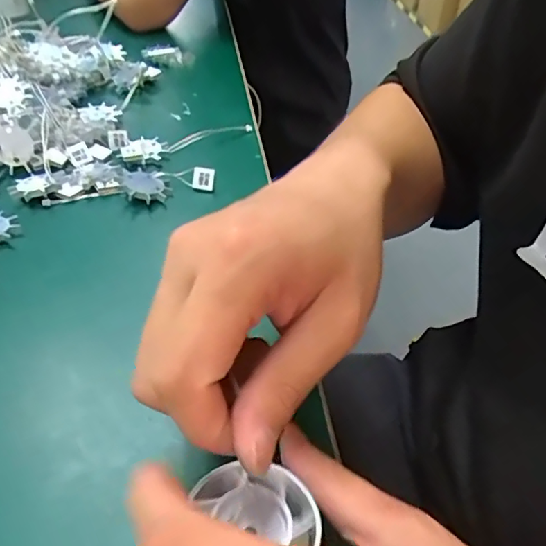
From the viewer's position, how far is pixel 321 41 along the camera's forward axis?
85.4 centimetres

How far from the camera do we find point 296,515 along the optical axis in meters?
0.192

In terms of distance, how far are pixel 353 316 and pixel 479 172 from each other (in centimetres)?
17.6

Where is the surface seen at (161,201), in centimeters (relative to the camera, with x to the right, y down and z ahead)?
(-8.0, -5.1, 37.6)

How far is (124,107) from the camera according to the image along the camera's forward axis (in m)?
0.484

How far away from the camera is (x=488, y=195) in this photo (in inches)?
12.45

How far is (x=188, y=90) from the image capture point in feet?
1.744

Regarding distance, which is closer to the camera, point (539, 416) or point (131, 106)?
point (539, 416)

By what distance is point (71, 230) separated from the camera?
0.352 meters

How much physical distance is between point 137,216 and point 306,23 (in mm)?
570

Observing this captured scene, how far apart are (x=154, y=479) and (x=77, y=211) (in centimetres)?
25.4

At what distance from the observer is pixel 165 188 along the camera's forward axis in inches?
15.15

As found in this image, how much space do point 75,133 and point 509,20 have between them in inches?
11.95

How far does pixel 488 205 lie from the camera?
319 millimetres

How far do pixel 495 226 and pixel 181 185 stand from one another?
0.716 feet

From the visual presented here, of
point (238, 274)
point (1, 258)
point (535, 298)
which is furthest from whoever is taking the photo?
point (1, 258)

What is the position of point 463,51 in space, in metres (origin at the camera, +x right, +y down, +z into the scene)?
(0.113, -0.130, 0.316)

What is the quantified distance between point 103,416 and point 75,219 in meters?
0.166

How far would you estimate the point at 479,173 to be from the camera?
1.048 ft

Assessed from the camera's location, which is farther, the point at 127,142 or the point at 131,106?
the point at 131,106

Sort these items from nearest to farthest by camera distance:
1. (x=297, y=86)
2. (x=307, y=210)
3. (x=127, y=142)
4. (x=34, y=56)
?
(x=307, y=210), (x=127, y=142), (x=34, y=56), (x=297, y=86)

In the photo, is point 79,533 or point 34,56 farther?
point 34,56

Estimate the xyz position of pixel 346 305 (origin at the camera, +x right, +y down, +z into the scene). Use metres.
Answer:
(0.027, 0.012, 0.190)
